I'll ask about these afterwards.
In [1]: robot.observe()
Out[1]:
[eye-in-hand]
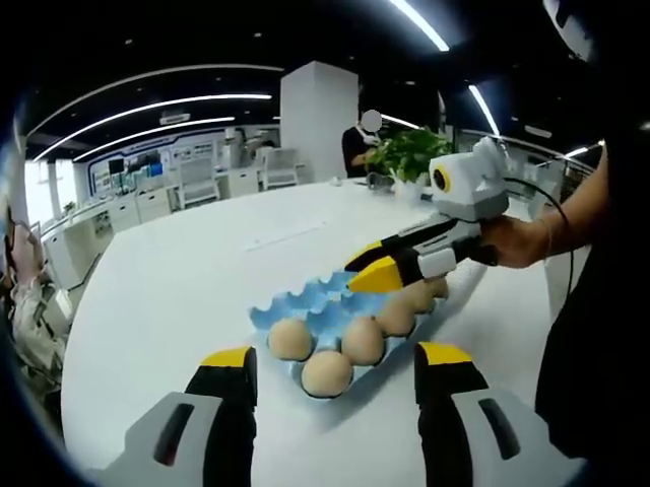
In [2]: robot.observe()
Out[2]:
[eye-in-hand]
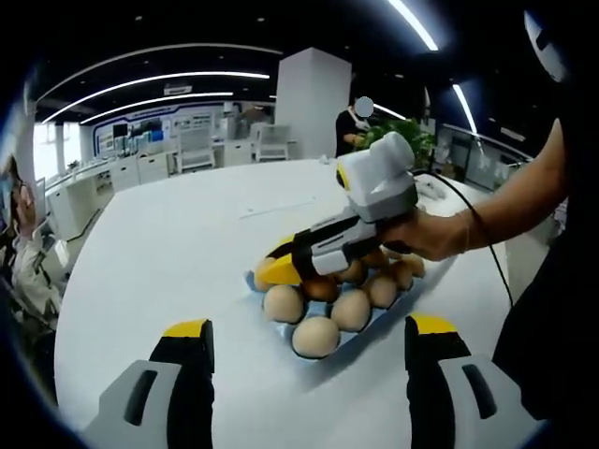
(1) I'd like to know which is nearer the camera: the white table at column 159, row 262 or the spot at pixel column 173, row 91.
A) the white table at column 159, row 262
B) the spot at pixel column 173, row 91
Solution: A) the white table at column 159, row 262
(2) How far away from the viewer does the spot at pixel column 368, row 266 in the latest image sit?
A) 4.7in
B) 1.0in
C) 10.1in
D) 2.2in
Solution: C) 10.1in
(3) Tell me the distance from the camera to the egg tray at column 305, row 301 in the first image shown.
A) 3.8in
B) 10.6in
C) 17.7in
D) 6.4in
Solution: B) 10.6in
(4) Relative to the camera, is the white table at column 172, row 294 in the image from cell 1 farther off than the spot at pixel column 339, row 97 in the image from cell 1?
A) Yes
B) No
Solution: B) No
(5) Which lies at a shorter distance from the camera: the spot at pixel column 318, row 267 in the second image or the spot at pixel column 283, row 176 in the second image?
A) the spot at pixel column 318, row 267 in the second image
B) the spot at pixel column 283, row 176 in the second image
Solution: A) the spot at pixel column 318, row 267 in the second image
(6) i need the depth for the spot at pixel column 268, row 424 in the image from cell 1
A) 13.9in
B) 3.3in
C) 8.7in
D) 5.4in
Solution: D) 5.4in
